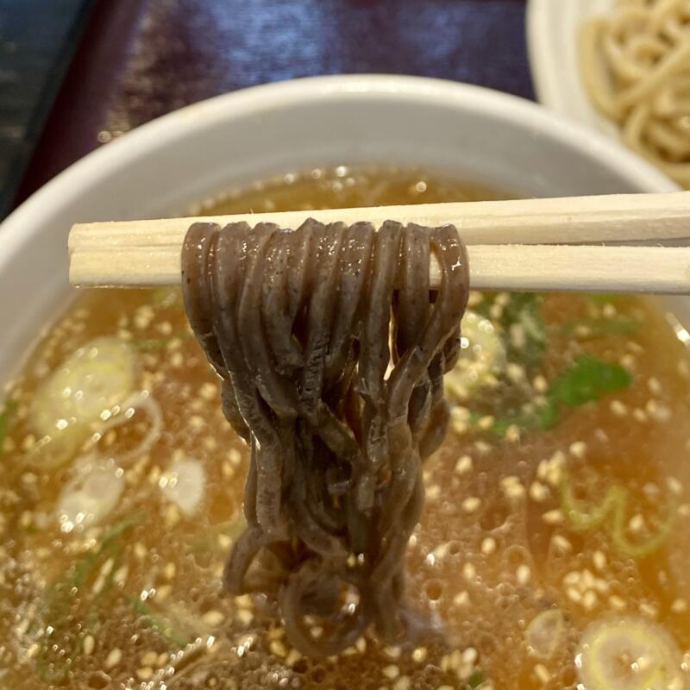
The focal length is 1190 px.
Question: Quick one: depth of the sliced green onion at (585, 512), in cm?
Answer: 25.5 centimeters

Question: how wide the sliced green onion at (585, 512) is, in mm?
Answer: 12 millimeters

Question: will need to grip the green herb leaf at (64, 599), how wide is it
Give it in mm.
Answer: 10 millimeters

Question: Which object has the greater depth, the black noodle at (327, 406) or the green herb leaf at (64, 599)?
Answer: The green herb leaf

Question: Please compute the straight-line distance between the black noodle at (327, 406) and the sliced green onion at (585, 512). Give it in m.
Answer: 0.082 meters

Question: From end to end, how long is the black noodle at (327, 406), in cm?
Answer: 6.9 centimeters

